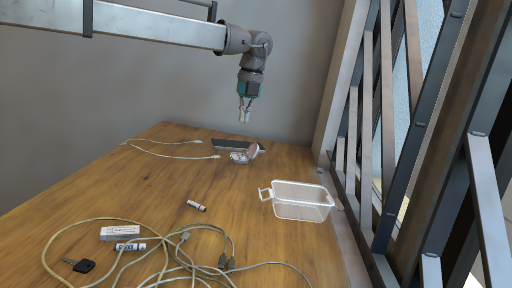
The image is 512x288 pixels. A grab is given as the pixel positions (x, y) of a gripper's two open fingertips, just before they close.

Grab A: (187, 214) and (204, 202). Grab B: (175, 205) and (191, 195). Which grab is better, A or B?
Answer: A

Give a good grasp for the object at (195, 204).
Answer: [[183, 202], [208, 213]]

